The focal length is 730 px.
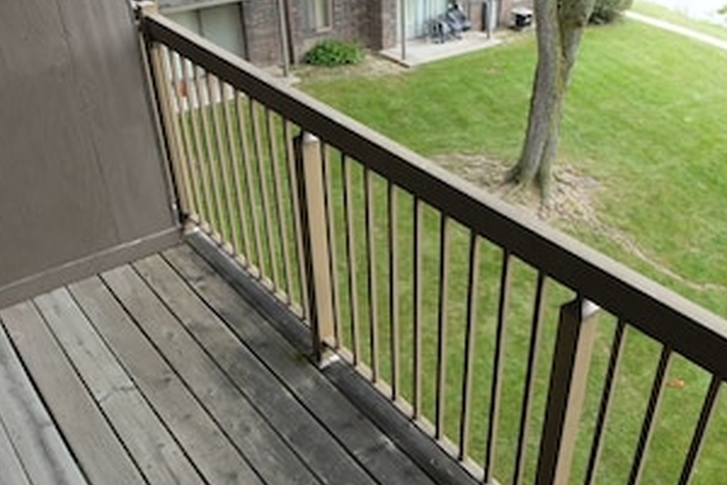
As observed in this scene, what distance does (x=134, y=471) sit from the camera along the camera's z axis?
2.25 meters

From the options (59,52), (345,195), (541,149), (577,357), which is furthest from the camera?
(541,149)

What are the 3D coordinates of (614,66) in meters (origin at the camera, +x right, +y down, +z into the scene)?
(4.35, -3.02, 12.09)

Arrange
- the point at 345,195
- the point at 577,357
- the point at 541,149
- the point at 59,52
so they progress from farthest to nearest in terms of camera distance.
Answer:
1. the point at 541,149
2. the point at 59,52
3. the point at 345,195
4. the point at 577,357

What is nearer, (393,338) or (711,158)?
(393,338)

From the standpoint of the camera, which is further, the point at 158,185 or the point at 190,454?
the point at 158,185

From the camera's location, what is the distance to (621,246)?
24.4ft

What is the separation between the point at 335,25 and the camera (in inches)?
498

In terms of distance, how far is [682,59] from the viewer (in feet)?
41.3

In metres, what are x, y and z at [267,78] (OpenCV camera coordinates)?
(-0.29, -0.51, 2.35)

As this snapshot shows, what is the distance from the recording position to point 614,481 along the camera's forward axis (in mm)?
4696

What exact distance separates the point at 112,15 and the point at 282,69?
9582 millimetres

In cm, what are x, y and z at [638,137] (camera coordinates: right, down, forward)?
(389, -148, 981)

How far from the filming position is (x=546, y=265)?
1.50 m

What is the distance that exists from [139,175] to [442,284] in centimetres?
156

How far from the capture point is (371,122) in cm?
1007

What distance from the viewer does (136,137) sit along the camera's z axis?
300 cm

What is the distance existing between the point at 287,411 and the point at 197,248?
107cm

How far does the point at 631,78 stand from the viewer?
459 inches

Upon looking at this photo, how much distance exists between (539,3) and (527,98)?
3338 millimetres

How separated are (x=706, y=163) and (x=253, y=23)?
279 inches

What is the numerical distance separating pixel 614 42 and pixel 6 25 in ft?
41.2

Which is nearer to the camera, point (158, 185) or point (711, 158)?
point (158, 185)
